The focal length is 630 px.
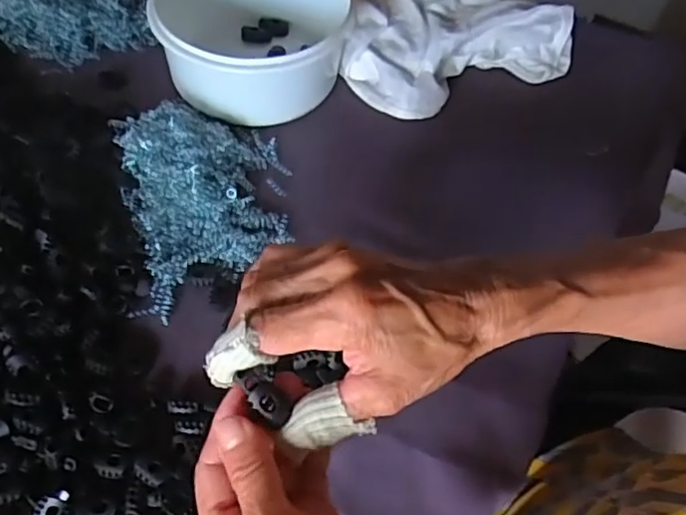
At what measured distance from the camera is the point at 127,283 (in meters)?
0.416

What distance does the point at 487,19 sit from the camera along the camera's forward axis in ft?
1.899

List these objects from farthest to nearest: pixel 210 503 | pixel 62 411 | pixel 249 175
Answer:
pixel 249 175 → pixel 62 411 → pixel 210 503

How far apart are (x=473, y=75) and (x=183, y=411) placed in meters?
0.405

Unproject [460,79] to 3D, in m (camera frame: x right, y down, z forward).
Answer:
(0.104, -0.160, 0.586)

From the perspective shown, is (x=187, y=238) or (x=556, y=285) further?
(x=187, y=238)

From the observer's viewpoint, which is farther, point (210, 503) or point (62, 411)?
point (62, 411)

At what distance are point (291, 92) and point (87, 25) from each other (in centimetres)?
21.7

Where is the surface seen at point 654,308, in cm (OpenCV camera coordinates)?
(15.5, 2.6, 32.6)

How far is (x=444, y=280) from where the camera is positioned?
28.8cm

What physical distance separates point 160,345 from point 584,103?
437mm

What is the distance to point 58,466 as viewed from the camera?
0.346 meters

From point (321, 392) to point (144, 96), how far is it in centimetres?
37.5

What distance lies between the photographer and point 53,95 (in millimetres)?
527

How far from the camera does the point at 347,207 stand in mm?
510

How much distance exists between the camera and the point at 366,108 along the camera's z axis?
1.856 ft

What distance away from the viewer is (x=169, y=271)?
1.438ft

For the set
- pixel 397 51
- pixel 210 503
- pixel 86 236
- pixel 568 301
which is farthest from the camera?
pixel 397 51

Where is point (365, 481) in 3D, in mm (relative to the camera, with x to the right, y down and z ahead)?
(13, 135, 373)

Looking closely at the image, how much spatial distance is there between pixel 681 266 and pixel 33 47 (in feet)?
1.791

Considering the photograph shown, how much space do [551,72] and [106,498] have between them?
0.519 meters

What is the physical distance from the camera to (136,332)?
1.365ft

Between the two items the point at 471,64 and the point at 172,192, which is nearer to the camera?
the point at 172,192
